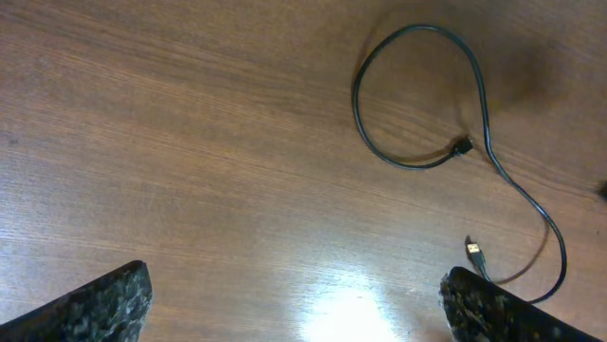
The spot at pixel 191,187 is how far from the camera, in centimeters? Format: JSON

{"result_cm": 30.5}

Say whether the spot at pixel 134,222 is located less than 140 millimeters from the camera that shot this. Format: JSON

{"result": false}

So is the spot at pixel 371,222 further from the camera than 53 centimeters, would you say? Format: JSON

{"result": false}

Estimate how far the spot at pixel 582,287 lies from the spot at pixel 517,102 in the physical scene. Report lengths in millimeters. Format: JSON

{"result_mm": 326}

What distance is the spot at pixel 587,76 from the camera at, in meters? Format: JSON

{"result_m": 0.414}

